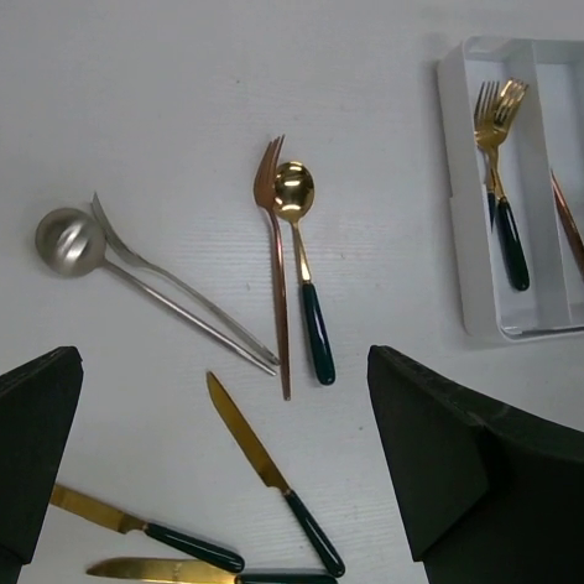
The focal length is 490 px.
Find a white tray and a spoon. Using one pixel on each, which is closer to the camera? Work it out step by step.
White tray: pixel (562, 130), depth: about 47.4 cm
Spoon: pixel (292, 178), depth: about 39.2 cm
Compare the depths: 39.2 < 47.4
Answer: spoon
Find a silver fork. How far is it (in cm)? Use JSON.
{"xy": [133, 259], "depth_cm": 37.4}
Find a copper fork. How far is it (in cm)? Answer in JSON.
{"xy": [265, 176], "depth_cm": 39.4}
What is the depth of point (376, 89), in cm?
43.5
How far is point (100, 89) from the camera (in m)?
0.379
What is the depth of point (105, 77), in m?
0.381
